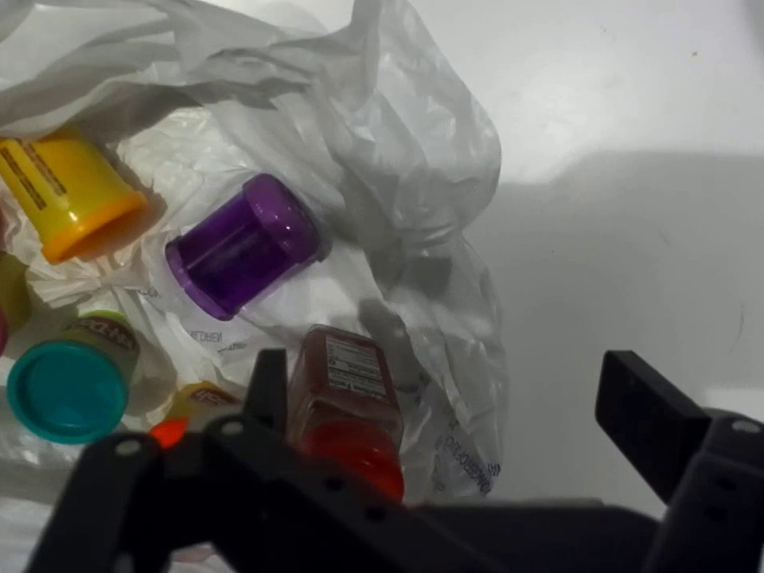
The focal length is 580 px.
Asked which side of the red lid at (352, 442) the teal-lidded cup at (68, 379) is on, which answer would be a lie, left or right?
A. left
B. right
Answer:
B
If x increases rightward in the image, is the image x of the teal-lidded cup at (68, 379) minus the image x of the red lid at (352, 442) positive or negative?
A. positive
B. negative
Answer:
B
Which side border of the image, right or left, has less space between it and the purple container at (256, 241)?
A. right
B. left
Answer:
B
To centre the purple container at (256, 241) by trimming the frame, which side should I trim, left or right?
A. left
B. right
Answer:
B
